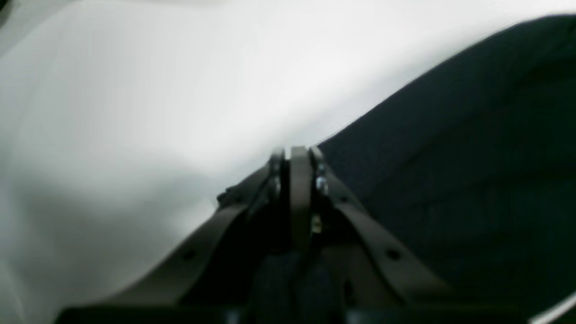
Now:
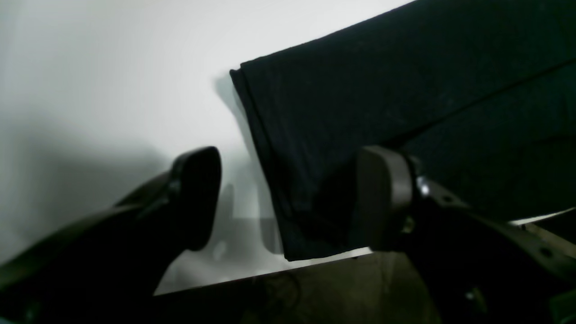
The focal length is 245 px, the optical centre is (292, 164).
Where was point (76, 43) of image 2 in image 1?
[67, 194]
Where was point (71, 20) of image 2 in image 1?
[66, 175]
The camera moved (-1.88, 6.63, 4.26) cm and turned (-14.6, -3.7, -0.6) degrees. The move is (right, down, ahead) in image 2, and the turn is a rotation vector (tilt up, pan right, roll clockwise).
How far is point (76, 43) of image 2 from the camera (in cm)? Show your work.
In image 1: (67, 194)
Lens distortion: small
Corrected for the turn = (67, 194) rotated by (14.6, 3.7, 0.6) degrees = (94, 129)
Shift in y = 129 − 43 = 86 px
Pixels from centre = 129 − 164 = -35 px
Depth = (focal length × move down − pixels from centre × move ahead) ÷ shift = (245 × 6.63 − (-35) × 4.26) ÷ 86 = (1624.35 − (-149.1)) ÷ 86 = 1773.45 ÷ 86 = 20.6 cm
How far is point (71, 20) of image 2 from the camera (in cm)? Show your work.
In image 1: (66, 175)
Lens distortion: too large to triangulate
Depth ≈ 19.6 cm
